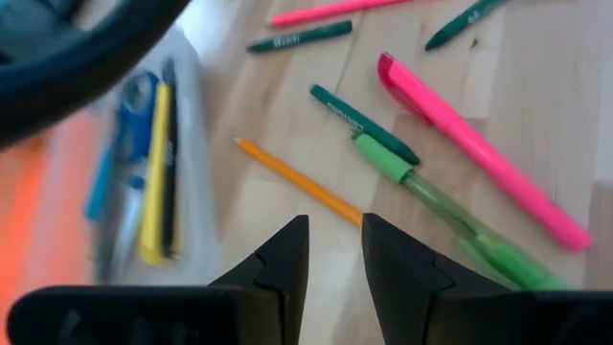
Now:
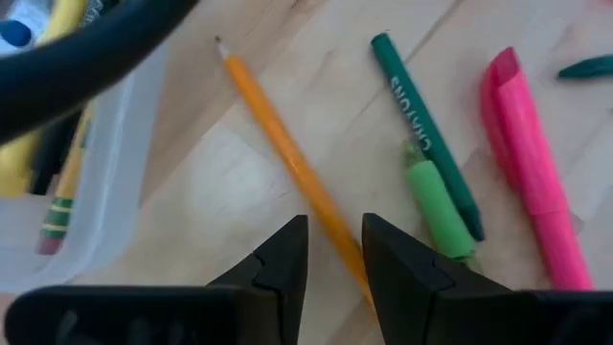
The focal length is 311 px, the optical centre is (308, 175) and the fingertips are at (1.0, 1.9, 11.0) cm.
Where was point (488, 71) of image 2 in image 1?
[378, 70]
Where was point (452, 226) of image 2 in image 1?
[393, 163]
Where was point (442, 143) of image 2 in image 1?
[370, 122]
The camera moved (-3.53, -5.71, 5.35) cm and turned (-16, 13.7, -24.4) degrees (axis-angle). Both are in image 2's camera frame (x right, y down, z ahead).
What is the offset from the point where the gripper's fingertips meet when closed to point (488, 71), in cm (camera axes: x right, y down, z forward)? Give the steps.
In image 1: (378, 70)
Lens distortion: small
Corrected for the turn = (378, 70) rotated by (16, -13.7, 24.4) degrees = (368, -2)
Shift in x = 368 - 488 = -120 px
Pixels from centre = 368 - 308 = 60 px
Depth = (focal length * move right - pixels from centre * move ahead) / shift = (311 * (-3.53) - 60 * 5.35) / (-120) = (-1097.83 - 321) / (-120) = -1418.83 / (-120) = 11.8 cm
Right of the camera = (x - centre x) * depth / focal length = (488 - 308) * 11.8 / 311 = 6.8 cm
Down from the camera = (y - centre y) * depth / focal length = (71 - 175) * 11.8 / 311 = -3.9 cm
Offset = (right, down, depth) - fingertips = (6.8, -3.9, 11.8) - (1.0, 1.9, 11.0) = (5.8, -5.8, 0.8) cm
Would closing now pinch that exact spot? no
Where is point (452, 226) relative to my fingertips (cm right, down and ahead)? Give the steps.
In image 1: (393, 163)
Lens distortion: small
Corrected for the turn = (393, 163) rotated by (16, -13.7, 24.4) degrees = (336, 99)
Shift in y = 99 - 226 = -127 px
Pixels from centre = 99 - 175 = -76 px
Depth = (focal length * move down - pixels from centre * move ahead) / shift = (311 * (-5.71) - (-76) * 5.35) / (-127) = (-1775.81 - (-406.6)) / (-127) = -1369.21 / (-127) = 10.8 cm
Right of the camera = (x - centre x) * depth / focal length = (452 - 308) * 10.8 / 311 = 5.0 cm
Down from the camera = (y - centre y) * depth / focal length = (226 - 175) * 10.8 / 311 = 1.8 cm
Offset = (right, down, depth) - fingertips = (5.0, 1.8, 10.8) - (1.0, 1.9, 11.0) = (4.0, -0.1, -0.2) cm
Would closing now pinch that exact spot? maybe
